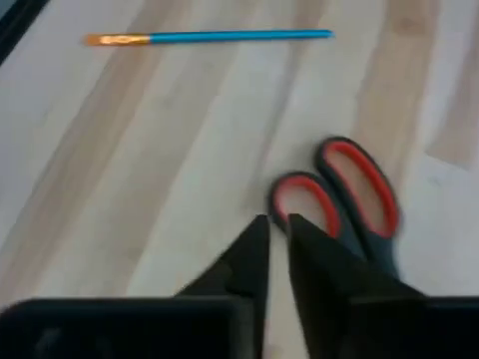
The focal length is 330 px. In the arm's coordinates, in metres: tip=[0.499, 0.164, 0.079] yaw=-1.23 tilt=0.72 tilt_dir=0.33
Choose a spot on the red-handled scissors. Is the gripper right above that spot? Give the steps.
Red-handled scissors: at (367, 239)
Going straight down, the gripper lands at: (270, 261)
Error right in the image: about 0.058 m
Error up in the image: about 0.013 m
Image right, in the arm's axes = (cos(yaw), sin(yaw)) = (cos(-1.23), sin(-1.23)) = (0.334, -0.942)
Image up, in the arm's axes = (-sin(yaw), cos(yaw)) = (0.942, 0.334)
Move = error right * image right + error up * image up = 0.058 * (0.334, -0.942) + 0.013 * (0.942, 0.334) = (0.032, -0.050) m
New position = tip + move = (0.499, 0.164) + (0.032, -0.050) = (0.531, 0.114) m
Distance to move = sqrt(0.032^2 + (-0.050)^2) = 0.059 m
Lined up (within 0.02 m)? 0.059 >= 0.02, so no
